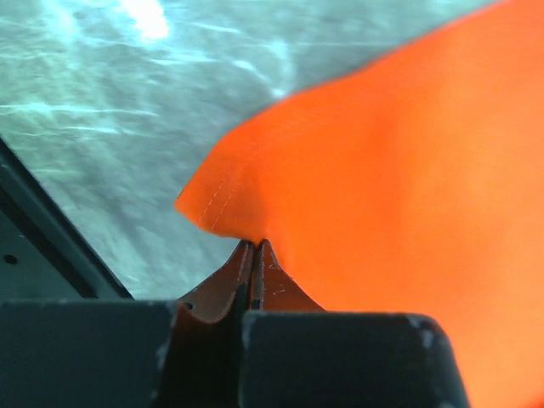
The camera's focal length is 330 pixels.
If you measured straight from pixel (387,63) to pixel (203,108) with a ruler, what would you get? Answer: 0.079 m
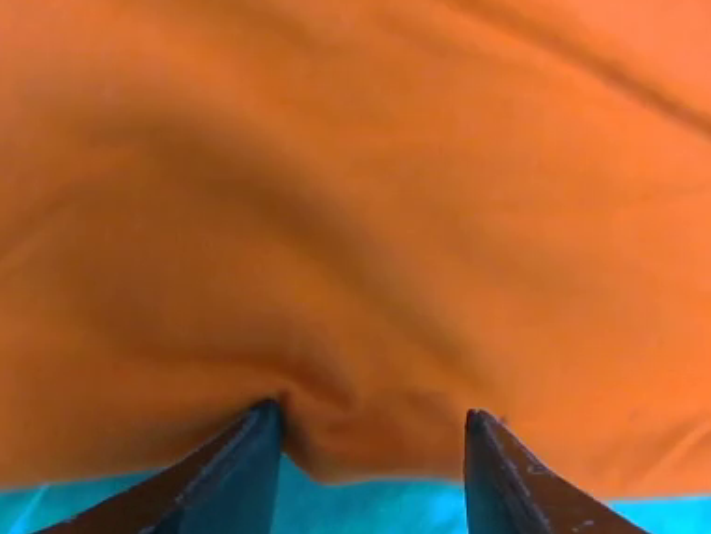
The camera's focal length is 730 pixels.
If you measured straight from pixel (601,243) to pixel (271,193) with a ruler, what would you get? Answer: 0.088 m
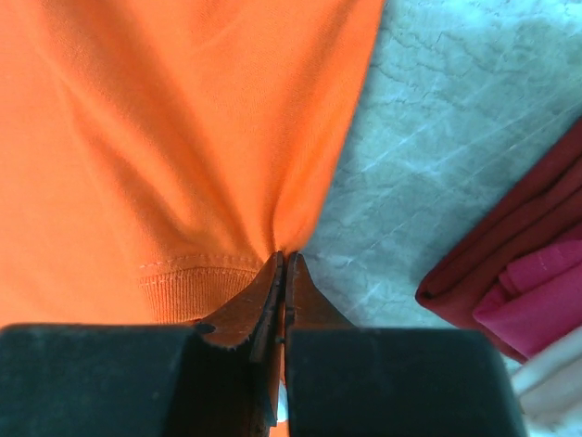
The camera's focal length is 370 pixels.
If you measured straight from pixel (274,72) to pixel (549,289) with a ruler, what would you get? Answer: 0.130 m
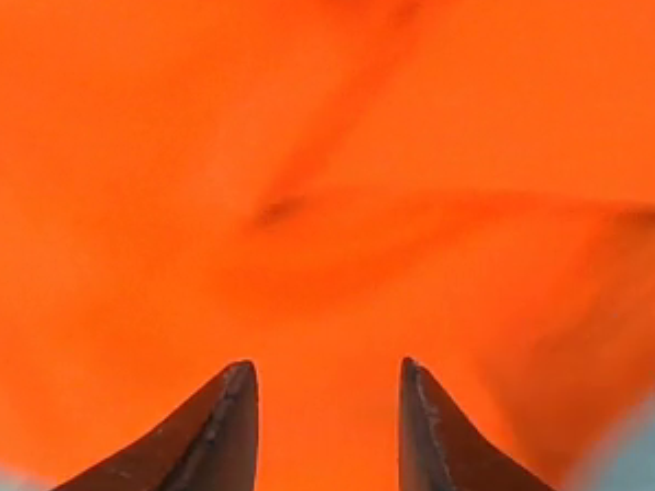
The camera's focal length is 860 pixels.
If you measured straight from pixel (393,204) to pixel (515,97) with a ruler, what would you get? Answer: 0.038 m
